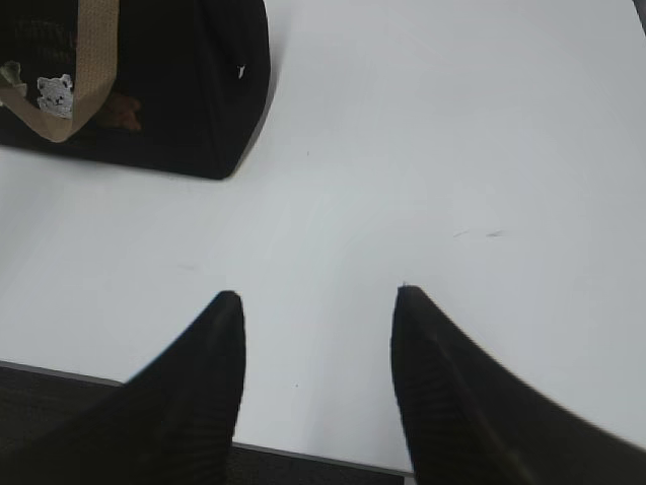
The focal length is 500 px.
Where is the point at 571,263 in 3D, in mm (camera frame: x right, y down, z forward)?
(188, 16, 378)

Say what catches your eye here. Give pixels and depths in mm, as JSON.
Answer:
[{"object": "bag", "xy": [151, 91], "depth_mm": 359}]

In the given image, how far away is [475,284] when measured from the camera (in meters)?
0.37

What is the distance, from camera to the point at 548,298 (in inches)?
14.28

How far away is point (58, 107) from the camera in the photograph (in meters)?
0.39

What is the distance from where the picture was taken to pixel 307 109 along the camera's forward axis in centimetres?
46.9

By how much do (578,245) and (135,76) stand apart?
35.2 centimetres

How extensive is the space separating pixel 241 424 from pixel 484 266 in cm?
20.6

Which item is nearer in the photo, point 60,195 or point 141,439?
point 141,439

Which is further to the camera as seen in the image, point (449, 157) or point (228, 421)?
point (449, 157)

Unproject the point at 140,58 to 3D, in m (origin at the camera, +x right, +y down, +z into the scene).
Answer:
(-0.125, -0.126, 0.339)

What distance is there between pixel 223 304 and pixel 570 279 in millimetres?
334

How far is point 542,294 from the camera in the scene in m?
0.36

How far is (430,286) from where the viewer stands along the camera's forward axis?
0.37 metres

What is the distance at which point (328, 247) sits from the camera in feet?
1.27

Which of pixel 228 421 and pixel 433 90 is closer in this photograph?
pixel 228 421

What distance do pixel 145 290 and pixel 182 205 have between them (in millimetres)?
79

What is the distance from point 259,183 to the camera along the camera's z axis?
1.385 ft
